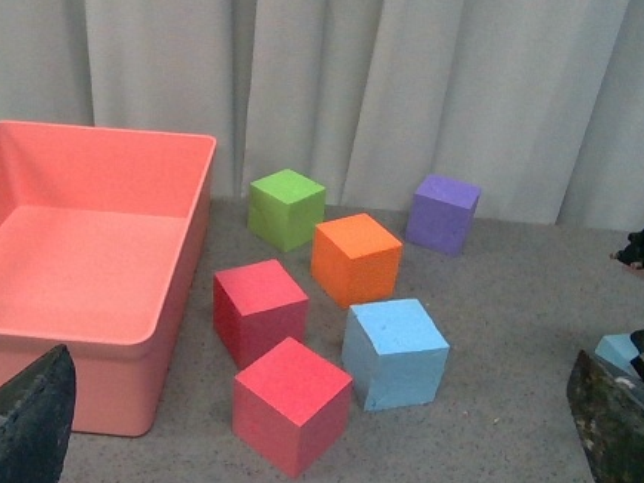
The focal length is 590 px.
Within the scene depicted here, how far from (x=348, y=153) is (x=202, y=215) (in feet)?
0.756

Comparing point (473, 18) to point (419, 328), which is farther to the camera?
point (473, 18)

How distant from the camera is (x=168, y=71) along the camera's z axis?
654 mm

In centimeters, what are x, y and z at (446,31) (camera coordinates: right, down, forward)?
(12.5, -21.3, 62.4)

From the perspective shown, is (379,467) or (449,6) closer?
(379,467)

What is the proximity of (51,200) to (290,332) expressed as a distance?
0.352m

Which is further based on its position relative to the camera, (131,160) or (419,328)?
(131,160)

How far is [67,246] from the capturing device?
59.6 centimetres

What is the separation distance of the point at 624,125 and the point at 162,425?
59.4cm

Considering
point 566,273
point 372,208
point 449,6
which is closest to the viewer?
point 449,6

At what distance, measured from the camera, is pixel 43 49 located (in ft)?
2.098

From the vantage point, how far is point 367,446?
43.2 cm

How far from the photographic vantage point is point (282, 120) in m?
0.677

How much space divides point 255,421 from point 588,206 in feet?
1.769

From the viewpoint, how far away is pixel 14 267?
0.558 meters

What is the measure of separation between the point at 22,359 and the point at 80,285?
7.88 inches

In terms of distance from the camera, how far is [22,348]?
0.347 meters

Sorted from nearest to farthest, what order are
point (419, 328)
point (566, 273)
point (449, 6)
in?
point (419, 328) < point (449, 6) < point (566, 273)

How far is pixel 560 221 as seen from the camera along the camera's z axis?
77.0 cm

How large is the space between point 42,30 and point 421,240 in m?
0.481

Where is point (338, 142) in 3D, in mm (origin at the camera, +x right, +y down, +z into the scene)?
(18, -117, 715)

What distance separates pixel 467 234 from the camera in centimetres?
65.5

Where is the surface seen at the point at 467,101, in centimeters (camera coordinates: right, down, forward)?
(16.0, -15.5, 68.0)
